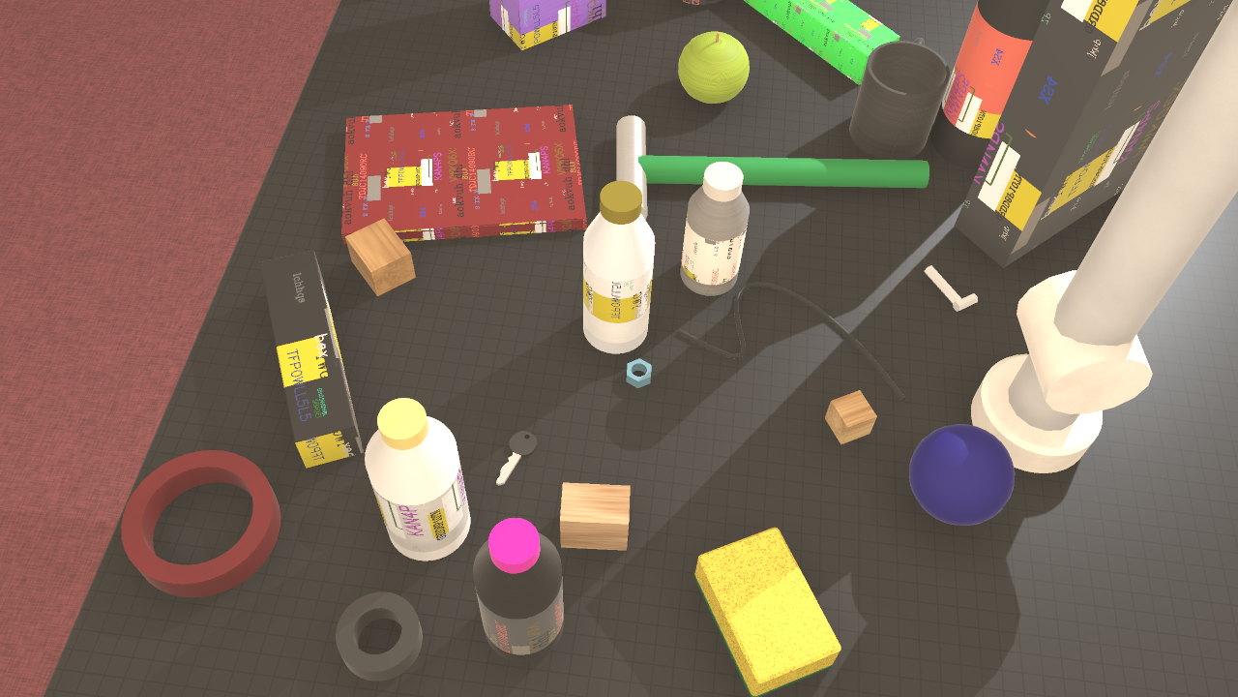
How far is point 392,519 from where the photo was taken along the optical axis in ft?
2.387

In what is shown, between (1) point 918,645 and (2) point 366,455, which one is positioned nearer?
(2) point 366,455

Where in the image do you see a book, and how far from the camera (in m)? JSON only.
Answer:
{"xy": [463, 173], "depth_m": 0.970}

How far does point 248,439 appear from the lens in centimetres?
82.6

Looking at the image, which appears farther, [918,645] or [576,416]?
[576,416]

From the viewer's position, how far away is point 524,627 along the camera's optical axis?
2.234 ft

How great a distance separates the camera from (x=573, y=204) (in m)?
0.952

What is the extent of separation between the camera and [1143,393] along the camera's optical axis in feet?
2.862

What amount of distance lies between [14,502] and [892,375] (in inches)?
59.22

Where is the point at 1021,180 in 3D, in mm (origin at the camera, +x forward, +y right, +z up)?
(874, 325, 135)

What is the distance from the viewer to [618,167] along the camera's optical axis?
0.971 metres

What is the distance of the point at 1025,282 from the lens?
0.934 metres

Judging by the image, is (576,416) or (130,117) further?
(130,117)

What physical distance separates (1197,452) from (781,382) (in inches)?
12.78

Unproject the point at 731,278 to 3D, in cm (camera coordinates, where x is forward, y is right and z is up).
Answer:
(90.7, 9.4, 5.9)

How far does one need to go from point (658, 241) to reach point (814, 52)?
0.300m

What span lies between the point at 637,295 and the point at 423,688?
32.0 cm

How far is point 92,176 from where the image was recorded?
7.093 feet
